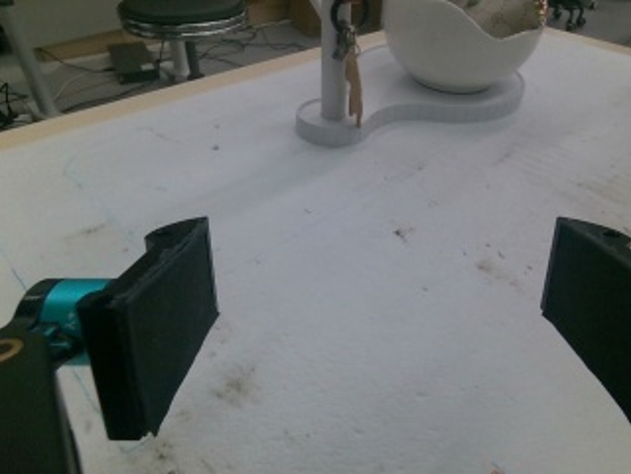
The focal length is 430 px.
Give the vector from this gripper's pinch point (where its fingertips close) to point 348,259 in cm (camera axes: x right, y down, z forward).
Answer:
(0.1, 0.6, 11.9)

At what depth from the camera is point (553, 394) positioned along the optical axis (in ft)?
0.561

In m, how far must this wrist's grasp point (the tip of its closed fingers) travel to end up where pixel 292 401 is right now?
0.085

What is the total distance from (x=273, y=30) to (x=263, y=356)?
2762 mm

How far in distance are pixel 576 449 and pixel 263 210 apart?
19.4 centimetres

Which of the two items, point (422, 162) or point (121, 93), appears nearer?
point (422, 162)

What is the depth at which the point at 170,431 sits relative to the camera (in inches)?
6.27

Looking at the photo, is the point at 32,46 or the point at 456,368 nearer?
the point at 456,368

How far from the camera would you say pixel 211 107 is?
1.221 ft

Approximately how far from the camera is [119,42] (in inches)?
86.54

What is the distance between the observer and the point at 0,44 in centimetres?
198.6

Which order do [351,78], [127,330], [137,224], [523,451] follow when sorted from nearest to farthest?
[127,330] < [523,451] < [137,224] < [351,78]

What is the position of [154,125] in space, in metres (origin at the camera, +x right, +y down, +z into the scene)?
(-0.127, -0.088, 0.344)

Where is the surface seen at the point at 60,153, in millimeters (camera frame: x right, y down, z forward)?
(-179, -59, 309)

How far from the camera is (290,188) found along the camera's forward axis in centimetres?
28.1

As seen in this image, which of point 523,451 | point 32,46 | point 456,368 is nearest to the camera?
point 523,451

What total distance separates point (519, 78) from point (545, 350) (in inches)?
12.62

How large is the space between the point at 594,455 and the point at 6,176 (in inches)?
13.85

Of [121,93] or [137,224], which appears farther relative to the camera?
[121,93]

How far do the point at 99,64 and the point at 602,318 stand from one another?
2.466 meters

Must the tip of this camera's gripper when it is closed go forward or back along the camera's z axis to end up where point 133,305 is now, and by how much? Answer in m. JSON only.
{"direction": "back", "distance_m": 0.042}

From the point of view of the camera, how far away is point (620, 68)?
492 mm

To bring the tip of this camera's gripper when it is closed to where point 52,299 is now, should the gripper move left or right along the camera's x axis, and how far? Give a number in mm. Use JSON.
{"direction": "left", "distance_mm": 65}

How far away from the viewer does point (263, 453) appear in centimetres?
15.4

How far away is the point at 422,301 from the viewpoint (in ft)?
0.684

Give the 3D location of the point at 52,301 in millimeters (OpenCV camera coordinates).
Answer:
(-48, 12, 80)

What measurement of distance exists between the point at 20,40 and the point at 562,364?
175.2cm
